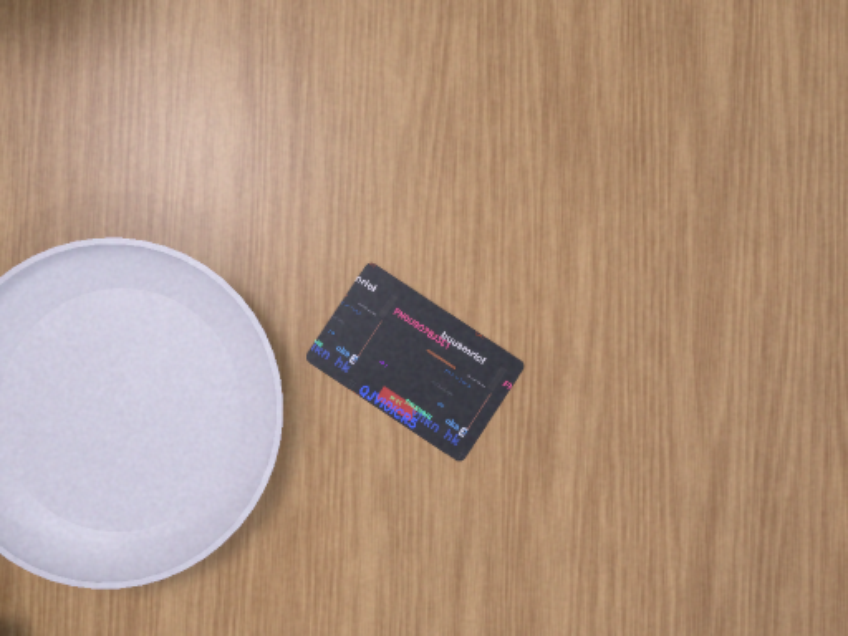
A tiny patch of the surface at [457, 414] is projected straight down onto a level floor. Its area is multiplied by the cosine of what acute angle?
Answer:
approximately 0 degrees
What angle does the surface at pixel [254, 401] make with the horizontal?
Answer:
approximately 21 degrees
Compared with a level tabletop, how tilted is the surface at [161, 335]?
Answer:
approximately 0 degrees
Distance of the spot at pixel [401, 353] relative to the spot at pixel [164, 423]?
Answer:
approximately 4.4 inches
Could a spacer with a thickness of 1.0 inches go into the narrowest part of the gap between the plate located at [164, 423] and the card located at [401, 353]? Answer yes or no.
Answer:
no
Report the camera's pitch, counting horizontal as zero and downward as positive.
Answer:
approximately 88 degrees
